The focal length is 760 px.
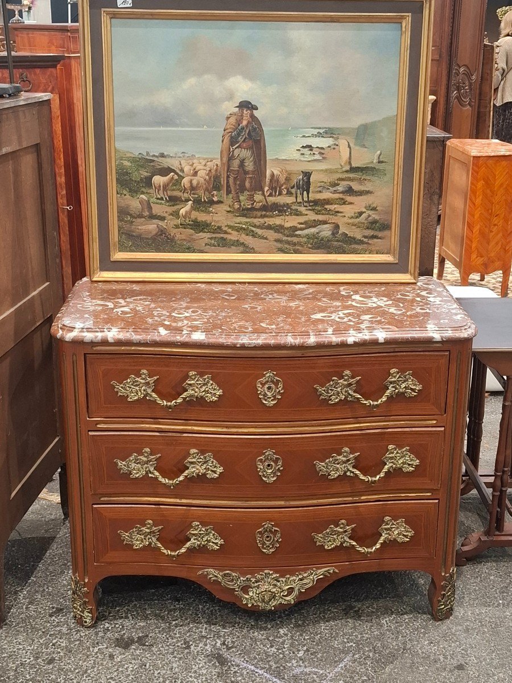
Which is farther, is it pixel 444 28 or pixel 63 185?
pixel 444 28

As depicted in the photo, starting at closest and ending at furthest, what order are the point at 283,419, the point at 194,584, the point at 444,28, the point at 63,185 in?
the point at 283,419
the point at 194,584
the point at 63,185
the point at 444,28

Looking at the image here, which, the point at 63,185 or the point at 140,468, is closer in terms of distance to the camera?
the point at 140,468

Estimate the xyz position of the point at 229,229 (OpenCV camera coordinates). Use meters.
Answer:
(-0.09, -0.37, 2.52)

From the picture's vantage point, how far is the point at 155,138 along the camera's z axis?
7.94 ft

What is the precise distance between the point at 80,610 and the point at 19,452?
544mm

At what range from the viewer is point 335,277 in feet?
8.32

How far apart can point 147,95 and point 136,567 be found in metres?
1.47

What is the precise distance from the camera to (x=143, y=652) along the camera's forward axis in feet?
7.62

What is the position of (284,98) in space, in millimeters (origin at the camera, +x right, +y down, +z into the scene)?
(90, -761, 2387)

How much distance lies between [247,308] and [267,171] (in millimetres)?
476

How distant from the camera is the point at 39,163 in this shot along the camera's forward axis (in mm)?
2533

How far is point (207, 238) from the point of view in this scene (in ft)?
8.29

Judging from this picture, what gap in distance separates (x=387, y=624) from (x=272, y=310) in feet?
3.54

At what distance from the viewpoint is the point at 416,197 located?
2.47m

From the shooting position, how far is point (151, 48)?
234 centimetres

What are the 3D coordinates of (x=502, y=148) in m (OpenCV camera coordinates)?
(1.70, -1.33, 5.25)

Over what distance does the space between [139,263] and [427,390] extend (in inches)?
40.1

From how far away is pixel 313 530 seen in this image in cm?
232

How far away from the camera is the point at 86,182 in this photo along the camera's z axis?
2455 millimetres

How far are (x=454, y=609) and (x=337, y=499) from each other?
62 centimetres

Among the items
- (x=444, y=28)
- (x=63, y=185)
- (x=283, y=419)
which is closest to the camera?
(x=283, y=419)

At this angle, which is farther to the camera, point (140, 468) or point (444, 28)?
point (444, 28)
